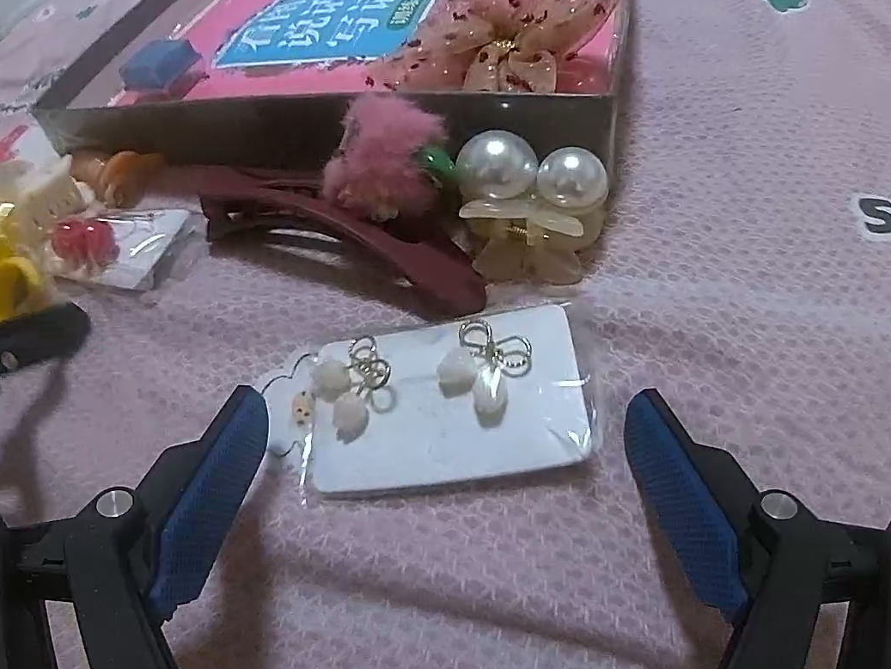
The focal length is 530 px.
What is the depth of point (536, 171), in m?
0.146
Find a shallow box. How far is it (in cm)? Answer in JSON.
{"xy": [323, 115], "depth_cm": 16.9}
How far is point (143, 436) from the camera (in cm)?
13.1
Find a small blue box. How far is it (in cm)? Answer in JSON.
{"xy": [161, 63], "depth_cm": 24.2}
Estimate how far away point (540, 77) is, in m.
0.174
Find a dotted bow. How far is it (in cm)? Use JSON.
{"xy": [512, 10], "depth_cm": 19.8}
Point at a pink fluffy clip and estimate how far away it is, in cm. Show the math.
Location: (382, 166)
Edges: (366, 219), (413, 102)
Size in pixels = sqrt((413 - 366)**2 + (219 - 102)**2) = 126 px
Real size ~ 3.6 cm
Distance = focal length * real size / size in pixels = 530 * 3.6 / 126 = 15.1 cm
